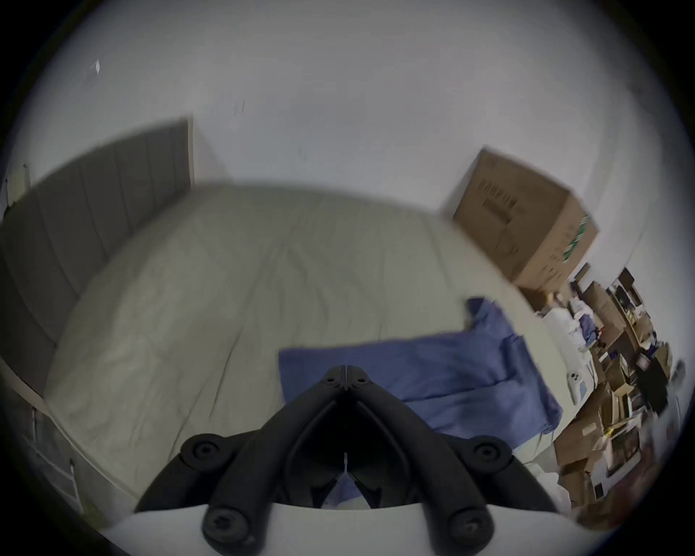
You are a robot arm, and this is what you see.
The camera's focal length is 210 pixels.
The depth of the spot at x=216, y=342 is 29.3 cm.
Judging by eye, the spot at x=243, y=247 is 48.1 cm from the camera.
Looking through the camera, the spot at x=491, y=184 is about 81.2 cm away.
The 3D distance between the spot at x=491, y=184 and the spot at x=216, y=342 comes to 124.1 cm.
Straight-line distance, the spot at x=301, y=219 to the spot at x=334, y=240: 14.7 cm.
Between the spot at x=243, y=247 and the spot at x=223, y=138, the distance is 70.5 cm.
From the viewpoint of this photo, the spot at x=223, y=138 is 70.5 cm away.
The spot at x=301, y=219 is at a depth of 64.0 cm.
